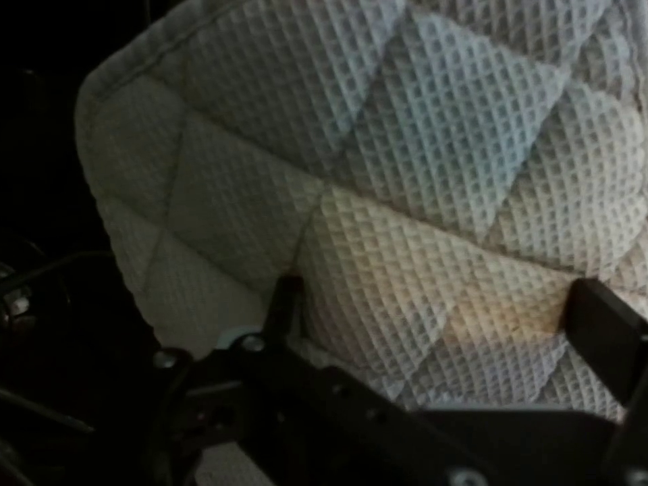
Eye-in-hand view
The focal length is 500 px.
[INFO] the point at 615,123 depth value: 13.2 centimetres.
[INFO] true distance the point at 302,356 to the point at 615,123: 11.3 centimetres.
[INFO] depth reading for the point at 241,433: 11.6 centimetres.
